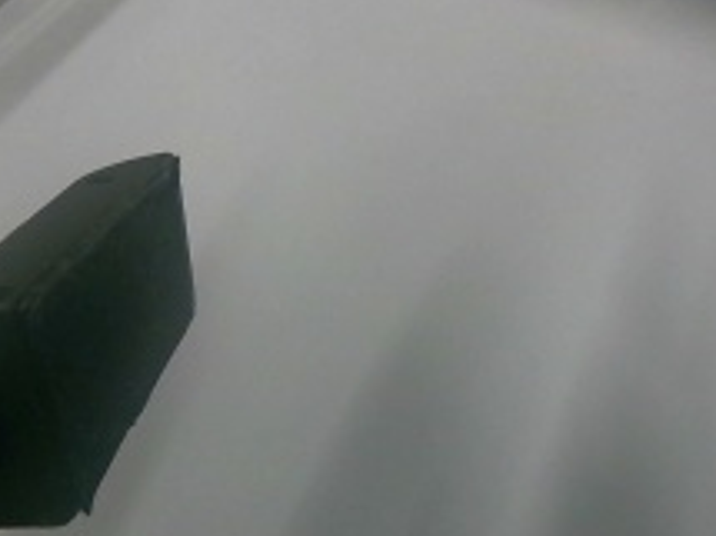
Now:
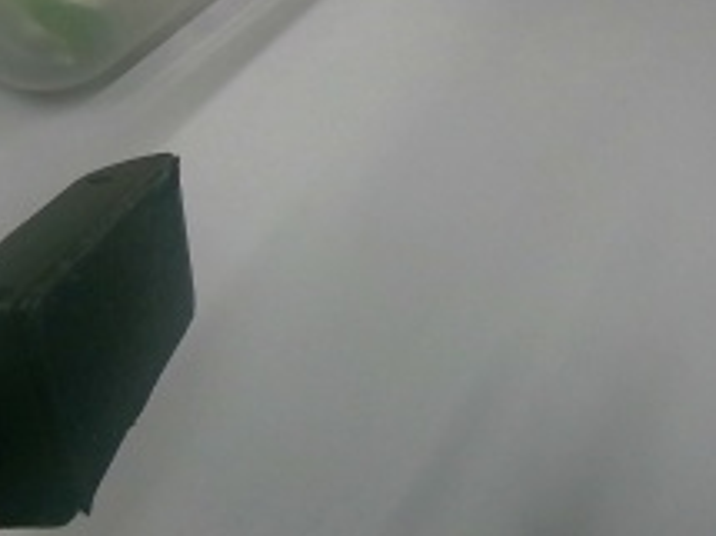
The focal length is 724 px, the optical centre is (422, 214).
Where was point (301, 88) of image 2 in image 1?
[130, 82]
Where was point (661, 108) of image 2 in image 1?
[550, 79]
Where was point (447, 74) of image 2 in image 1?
[303, 54]
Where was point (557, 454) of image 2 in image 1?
[425, 526]
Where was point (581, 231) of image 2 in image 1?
[456, 238]
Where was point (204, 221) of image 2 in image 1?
hidden
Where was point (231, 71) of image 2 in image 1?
[47, 66]
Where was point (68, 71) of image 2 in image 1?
out of view
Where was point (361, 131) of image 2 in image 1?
[200, 131]
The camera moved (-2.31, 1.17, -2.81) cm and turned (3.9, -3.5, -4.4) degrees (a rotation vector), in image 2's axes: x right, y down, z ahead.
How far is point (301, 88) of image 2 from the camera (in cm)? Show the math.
In image 1: (130, 82)
Lens distortion: small
With the camera's turn undone = (130, 82) rotated by (-3.9, 3.5, 4.4) degrees = (192, 115)
Disparity in x = 192 − 301 = -109 px
Pixels from centre = 192 − 422 = -230 px
Depth = (focal length × move right − pixels from centre × move ahead) / disparity = (724 × (-2.31) − (-230) × (-2.81)) / (-109) = (-1672.44 − 646.3) / (-109) = -2318.74 / (-109) = 21.3 cm
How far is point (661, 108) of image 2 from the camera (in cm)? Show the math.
In image 1: (550, 79)
Lens distortion: small
With the camera's turn undone = (550, 79) rotated by (-3.9, 3.5, 4.4) degrees = (603, 140)
Disparity in x = 603 − 661 = -58 px
Pixels from centre = 603 − 422 = 181 px
Depth = (focal length × move right − pixels from centre × move ahead) / disparity = (724 × (-2.31) − 181 × (-2.81)) / (-58) = (-1672.44 − (-508.61)) / (-58) = -1163.83 / (-58) = 20.1 cm
